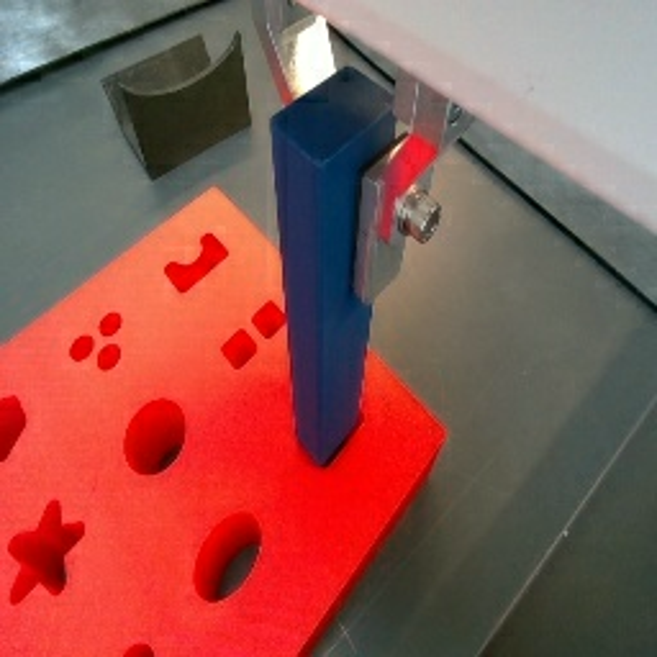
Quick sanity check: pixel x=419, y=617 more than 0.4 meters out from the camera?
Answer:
nope
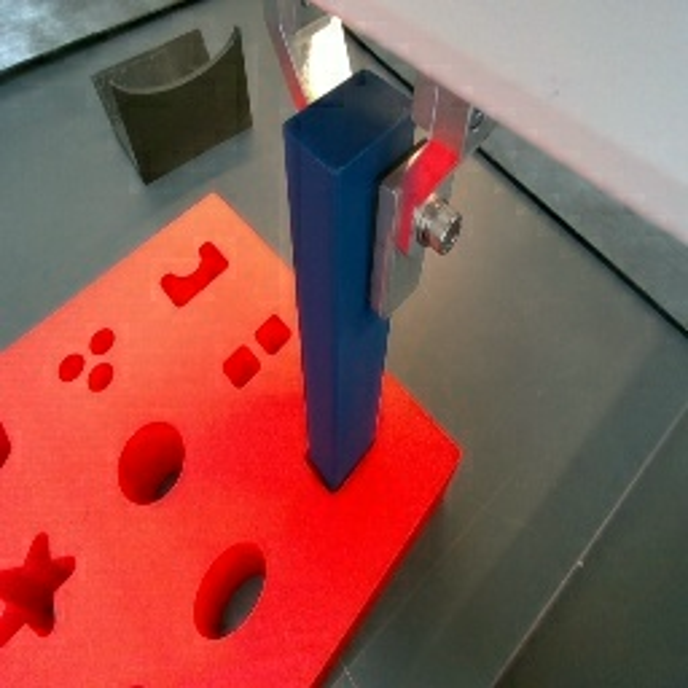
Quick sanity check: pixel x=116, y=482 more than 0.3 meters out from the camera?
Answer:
nope
